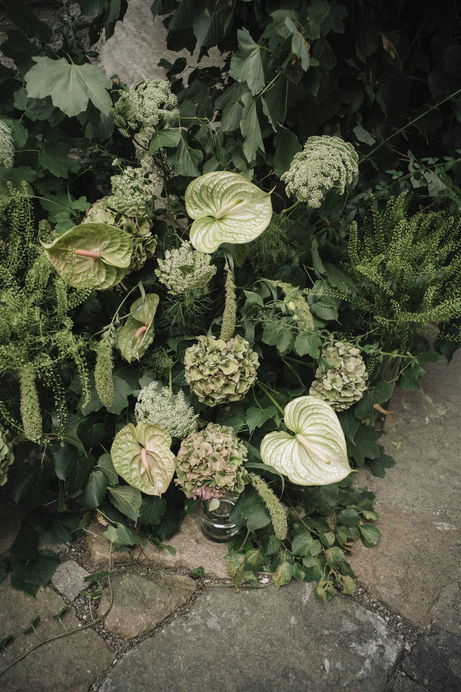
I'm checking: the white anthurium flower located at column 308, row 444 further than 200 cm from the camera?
no
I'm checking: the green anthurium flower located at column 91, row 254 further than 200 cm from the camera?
no
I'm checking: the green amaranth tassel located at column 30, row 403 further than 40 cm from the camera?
yes
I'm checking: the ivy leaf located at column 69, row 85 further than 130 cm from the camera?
no
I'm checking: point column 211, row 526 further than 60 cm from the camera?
yes
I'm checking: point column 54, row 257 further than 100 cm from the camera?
no
